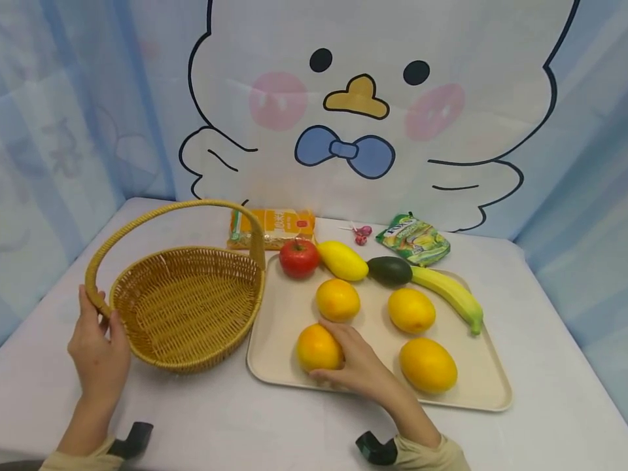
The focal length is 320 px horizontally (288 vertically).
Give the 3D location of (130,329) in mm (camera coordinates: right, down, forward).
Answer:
(-289, 164, 472)

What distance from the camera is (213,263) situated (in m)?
0.63

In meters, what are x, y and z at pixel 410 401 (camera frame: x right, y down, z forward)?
(0.121, 0.233, 0.416)

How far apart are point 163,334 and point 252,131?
18.44 inches

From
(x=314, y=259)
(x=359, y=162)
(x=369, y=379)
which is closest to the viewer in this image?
(x=369, y=379)

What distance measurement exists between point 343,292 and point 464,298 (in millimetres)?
249

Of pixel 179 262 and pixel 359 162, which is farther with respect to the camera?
pixel 359 162

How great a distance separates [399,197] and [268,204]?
32.2 centimetres

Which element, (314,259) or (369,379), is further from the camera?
(314,259)

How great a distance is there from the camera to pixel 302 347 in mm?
493

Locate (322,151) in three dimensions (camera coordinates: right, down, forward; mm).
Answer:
(17, -205, 708)

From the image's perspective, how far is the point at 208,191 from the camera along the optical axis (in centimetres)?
79.2

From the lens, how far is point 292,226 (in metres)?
0.74

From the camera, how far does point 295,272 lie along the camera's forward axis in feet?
2.06

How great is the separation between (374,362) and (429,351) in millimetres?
100

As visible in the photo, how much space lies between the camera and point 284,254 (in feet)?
2.06

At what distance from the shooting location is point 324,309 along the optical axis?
566 millimetres

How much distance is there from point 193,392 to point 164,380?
0.05 metres

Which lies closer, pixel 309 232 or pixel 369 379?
pixel 369 379

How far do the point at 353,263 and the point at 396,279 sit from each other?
9.8 cm

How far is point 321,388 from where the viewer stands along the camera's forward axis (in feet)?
1.65

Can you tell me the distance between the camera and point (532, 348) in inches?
23.59

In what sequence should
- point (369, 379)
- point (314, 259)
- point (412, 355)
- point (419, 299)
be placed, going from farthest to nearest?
point (314, 259), point (419, 299), point (412, 355), point (369, 379)
